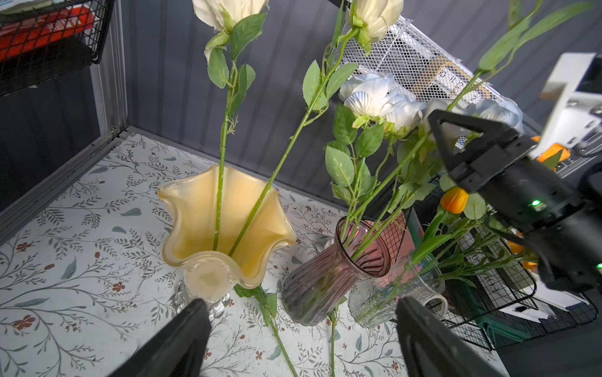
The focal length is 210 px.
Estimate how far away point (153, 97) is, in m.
0.516
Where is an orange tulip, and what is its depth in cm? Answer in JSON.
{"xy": [454, 199], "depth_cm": 35.0}
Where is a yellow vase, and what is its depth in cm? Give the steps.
Pixel: (214, 271)
Opposite edges: (162, 253), (282, 209)
Size in the image = √((282 − 162)² + (253 − 209)²) = 128 px
Real size ≈ 13.0 cm
Distance from the camera = focal length × real size / size in the image = 210 × 13.0 / 128 = 21.3 cm
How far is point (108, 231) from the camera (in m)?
0.369
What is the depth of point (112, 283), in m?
0.326
